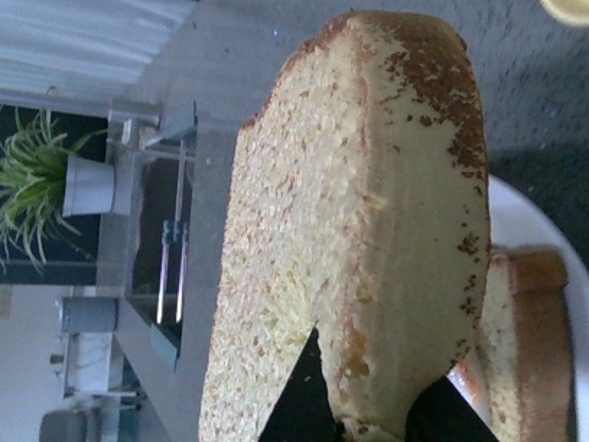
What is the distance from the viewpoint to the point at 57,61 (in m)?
1.228

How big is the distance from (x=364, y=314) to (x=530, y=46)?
204 mm

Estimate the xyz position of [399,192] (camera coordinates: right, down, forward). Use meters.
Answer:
(0.013, -0.004, 0.074)

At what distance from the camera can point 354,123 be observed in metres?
0.081

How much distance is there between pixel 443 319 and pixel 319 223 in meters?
0.027

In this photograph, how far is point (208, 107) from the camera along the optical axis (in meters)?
0.754

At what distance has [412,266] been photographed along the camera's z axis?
7.3 cm

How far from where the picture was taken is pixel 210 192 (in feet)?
2.354

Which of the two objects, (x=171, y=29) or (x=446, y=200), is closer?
(x=446, y=200)

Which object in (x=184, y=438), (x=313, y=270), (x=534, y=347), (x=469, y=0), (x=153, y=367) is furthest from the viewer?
(x=153, y=367)

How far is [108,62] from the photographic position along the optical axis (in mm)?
1242

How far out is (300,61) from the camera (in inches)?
4.81

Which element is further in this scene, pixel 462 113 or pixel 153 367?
pixel 153 367

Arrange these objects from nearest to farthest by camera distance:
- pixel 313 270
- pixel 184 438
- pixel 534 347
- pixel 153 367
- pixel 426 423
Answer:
pixel 426 423
pixel 313 270
pixel 534 347
pixel 184 438
pixel 153 367

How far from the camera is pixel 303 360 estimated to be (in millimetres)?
82

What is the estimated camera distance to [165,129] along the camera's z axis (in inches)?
40.07

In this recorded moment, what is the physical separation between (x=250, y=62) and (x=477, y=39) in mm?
364

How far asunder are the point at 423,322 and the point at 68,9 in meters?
0.975

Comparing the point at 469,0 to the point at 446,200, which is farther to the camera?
the point at 469,0

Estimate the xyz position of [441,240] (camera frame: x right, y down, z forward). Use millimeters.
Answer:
(19, 2, 74)

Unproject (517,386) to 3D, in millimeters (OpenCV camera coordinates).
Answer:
(69, 51, 179)

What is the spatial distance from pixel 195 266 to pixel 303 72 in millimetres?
658

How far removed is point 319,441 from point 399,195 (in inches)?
1.23
